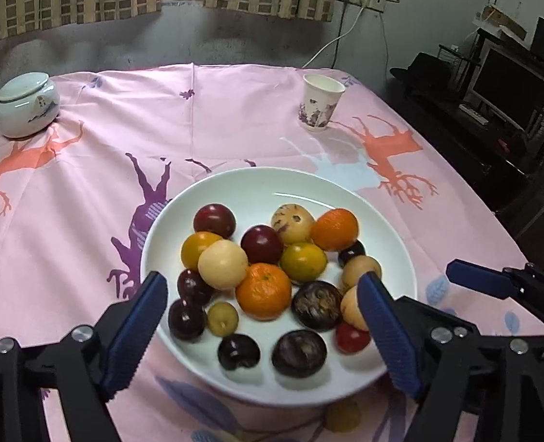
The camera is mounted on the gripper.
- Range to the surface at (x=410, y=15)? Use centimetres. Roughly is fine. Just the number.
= 102
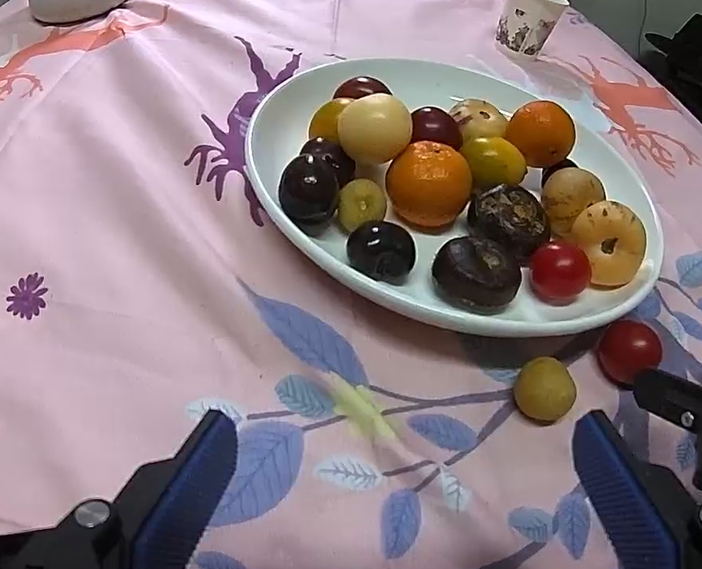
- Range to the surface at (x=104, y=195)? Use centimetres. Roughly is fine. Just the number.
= 26
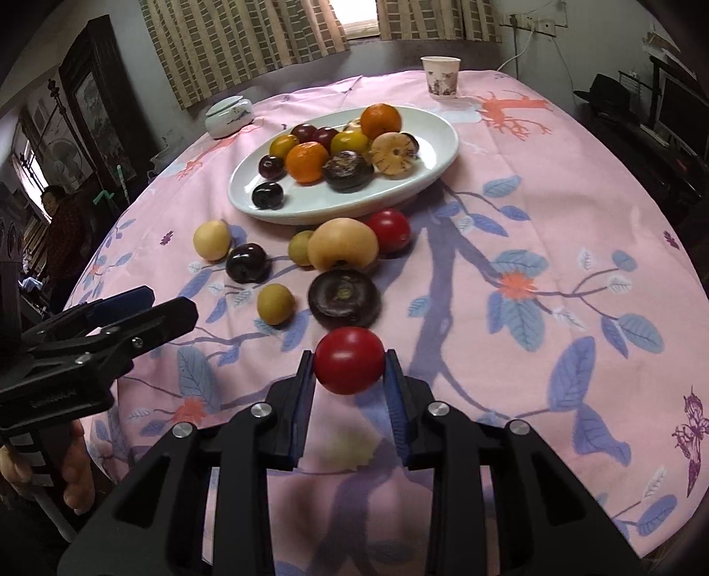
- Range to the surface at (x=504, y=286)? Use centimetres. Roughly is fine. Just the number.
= 15
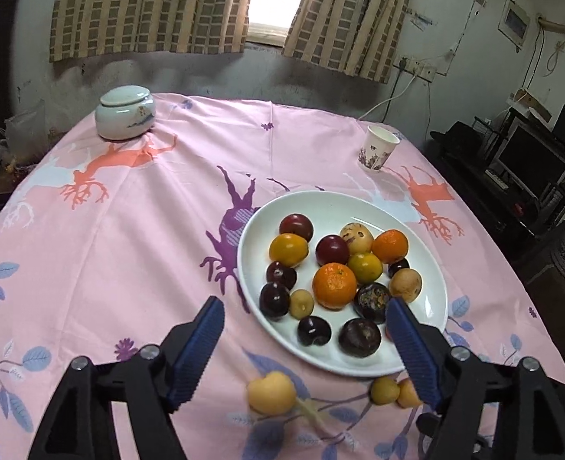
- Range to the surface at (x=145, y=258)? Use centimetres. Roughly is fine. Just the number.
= 27
